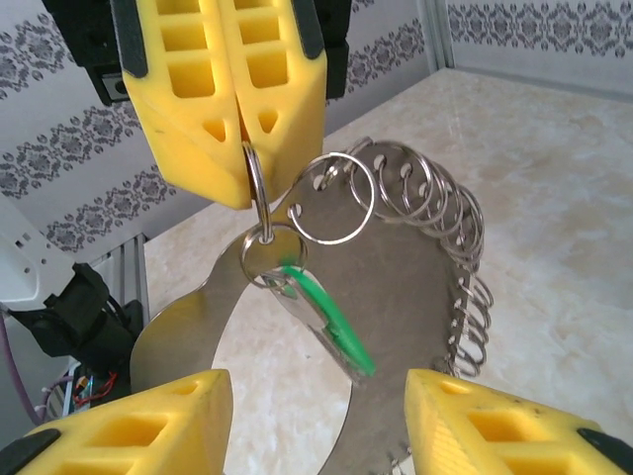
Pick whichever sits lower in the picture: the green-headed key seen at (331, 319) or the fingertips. the fingertips
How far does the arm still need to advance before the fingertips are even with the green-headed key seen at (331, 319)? 34 mm
